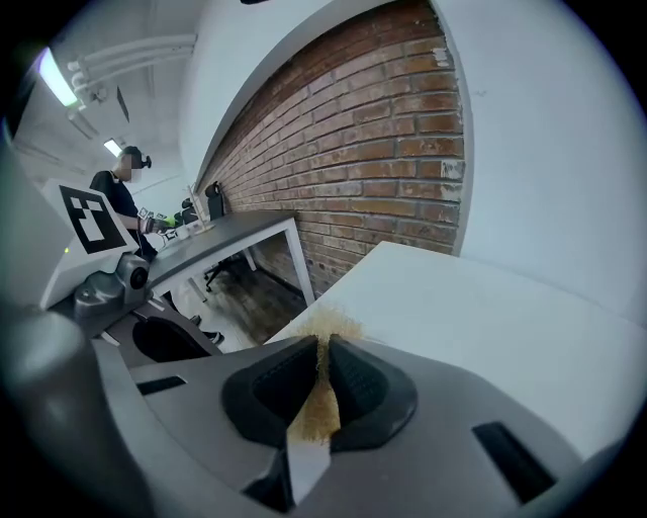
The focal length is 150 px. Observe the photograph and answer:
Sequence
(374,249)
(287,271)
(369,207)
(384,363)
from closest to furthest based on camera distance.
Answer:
(384,363)
(374,249)
(369,207)
(287,271)

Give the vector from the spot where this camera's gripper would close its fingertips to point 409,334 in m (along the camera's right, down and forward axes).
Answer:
(0.089, 0.018, 0.023)

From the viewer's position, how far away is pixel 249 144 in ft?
2.513

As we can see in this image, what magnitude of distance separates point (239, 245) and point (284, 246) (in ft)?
1.485

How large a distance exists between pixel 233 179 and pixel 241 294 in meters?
1.111

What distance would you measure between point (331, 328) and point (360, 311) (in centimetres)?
6.4

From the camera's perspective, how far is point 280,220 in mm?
710

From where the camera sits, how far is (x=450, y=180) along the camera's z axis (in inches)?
11.55

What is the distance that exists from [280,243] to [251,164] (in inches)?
22.82

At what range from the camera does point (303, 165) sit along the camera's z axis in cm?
59.0

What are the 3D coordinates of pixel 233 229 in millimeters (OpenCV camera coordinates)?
(-472, -166, 700)

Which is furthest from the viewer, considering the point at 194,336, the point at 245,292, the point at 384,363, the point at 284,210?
the point at 245,292

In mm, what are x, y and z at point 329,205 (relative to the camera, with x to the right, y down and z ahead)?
(15, -231, 611)

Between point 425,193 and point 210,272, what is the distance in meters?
2.357

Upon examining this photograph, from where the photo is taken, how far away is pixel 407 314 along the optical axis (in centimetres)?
15.0

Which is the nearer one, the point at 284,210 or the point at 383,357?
the point at 383,357

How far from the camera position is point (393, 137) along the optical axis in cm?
32.9

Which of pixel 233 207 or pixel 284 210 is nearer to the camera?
pixel 284 210

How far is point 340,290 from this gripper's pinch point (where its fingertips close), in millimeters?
99

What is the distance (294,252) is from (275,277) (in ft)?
2.365

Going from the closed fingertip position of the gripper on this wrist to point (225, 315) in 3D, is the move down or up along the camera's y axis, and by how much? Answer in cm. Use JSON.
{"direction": "down", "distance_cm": 43.7}

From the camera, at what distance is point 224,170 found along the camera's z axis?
1.206 m

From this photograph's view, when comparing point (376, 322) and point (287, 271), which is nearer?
point (376, 322)

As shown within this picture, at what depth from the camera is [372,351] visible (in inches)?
2.94

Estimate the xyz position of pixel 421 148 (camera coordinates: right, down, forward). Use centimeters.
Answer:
(24.6, -29.3, 30.2)

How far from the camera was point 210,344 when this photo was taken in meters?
0.105

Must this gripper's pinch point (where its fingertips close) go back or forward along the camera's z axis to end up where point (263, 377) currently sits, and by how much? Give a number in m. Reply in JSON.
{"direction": "back", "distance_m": 0.056}
